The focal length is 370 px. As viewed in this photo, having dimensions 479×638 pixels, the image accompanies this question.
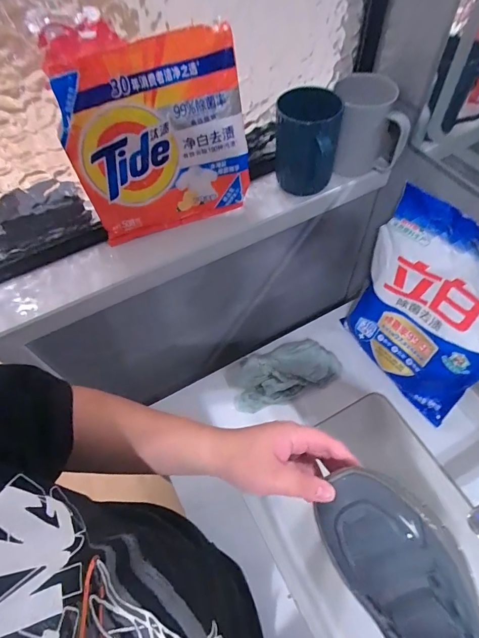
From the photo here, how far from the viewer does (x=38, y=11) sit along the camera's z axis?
283 mm

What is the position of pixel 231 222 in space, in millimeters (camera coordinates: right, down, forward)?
(-11, -130, 500)

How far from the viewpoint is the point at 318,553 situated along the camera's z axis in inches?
25.22

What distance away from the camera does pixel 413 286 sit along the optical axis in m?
0.560

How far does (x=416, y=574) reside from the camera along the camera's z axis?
0.289 metres

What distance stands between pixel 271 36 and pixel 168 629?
1.877 ft

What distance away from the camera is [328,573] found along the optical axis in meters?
0.630

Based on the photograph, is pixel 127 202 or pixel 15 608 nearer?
pixel 15 608

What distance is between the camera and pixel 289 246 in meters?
0.581

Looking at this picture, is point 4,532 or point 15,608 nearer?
point 15,608

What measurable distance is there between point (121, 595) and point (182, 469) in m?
0.122

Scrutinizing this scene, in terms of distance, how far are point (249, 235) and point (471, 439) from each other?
489mm

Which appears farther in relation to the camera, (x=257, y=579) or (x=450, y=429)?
(x=450, y=429)

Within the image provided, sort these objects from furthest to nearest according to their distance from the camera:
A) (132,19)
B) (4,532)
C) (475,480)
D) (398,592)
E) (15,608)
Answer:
1. (475,480)
2. (132,19)
3. (398,592)
4. (4,532)
5. (15,608)

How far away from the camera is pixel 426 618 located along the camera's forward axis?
27.3cm

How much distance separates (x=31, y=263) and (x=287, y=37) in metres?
0.407

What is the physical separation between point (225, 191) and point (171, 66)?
151 millimetres

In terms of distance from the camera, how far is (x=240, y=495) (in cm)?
59.6

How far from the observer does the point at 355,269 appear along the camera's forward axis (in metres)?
0.733

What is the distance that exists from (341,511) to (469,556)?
0.424 metres

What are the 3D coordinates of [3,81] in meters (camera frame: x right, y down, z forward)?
(-0.199, -0.201, 0.312)

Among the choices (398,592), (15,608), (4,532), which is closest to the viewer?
(15,608)

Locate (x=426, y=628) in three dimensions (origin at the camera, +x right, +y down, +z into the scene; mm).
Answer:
(137, 227, 271)
